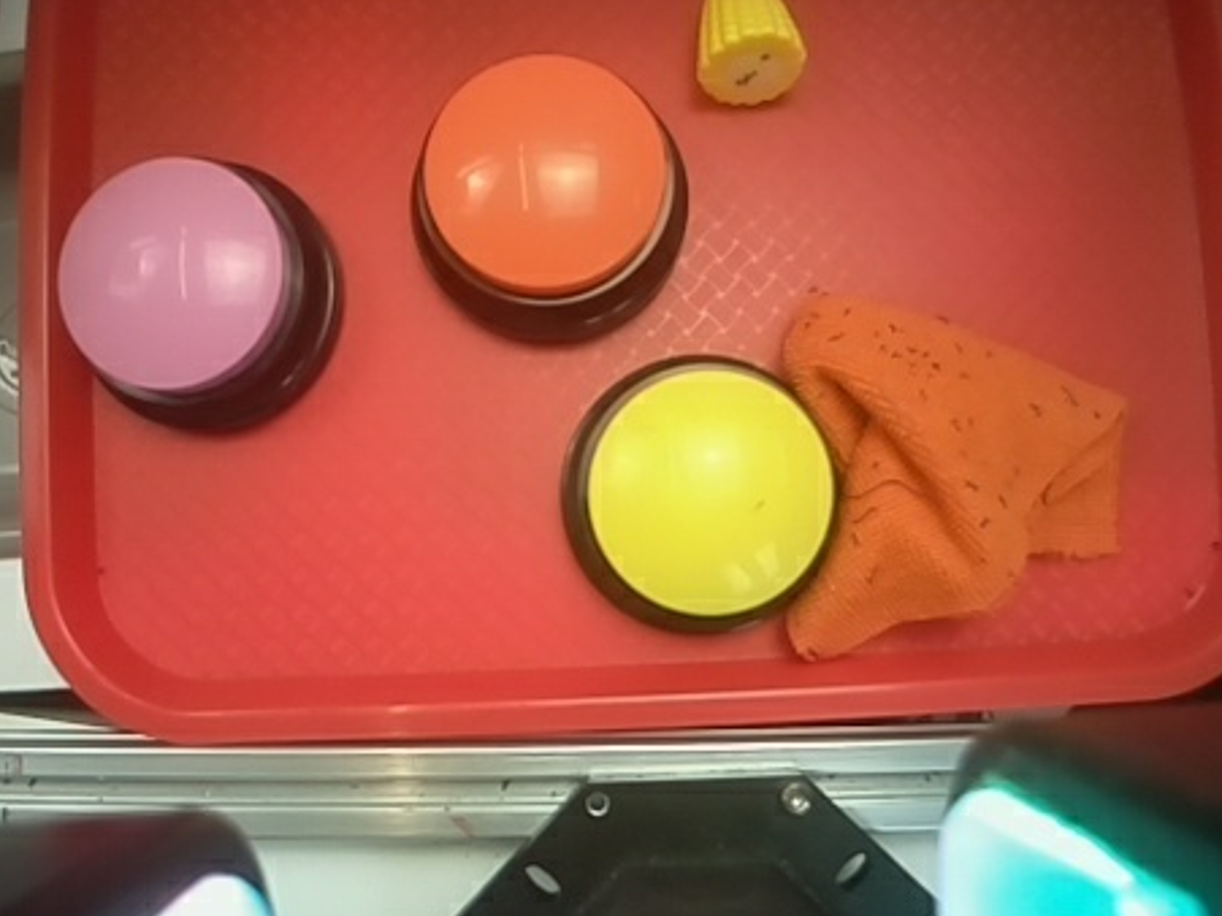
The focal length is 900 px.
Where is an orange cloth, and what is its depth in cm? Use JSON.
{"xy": [952, 464], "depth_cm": 25.2}
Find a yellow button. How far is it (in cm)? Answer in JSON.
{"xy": [708, 494], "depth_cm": 25.7}
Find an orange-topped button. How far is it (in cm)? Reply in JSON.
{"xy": [551, 172], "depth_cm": 25.9}
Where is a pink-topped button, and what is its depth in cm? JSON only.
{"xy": [182, 277], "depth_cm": 26.0}
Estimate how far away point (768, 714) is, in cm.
27.7
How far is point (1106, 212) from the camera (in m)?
0.29
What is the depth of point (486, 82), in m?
0.26
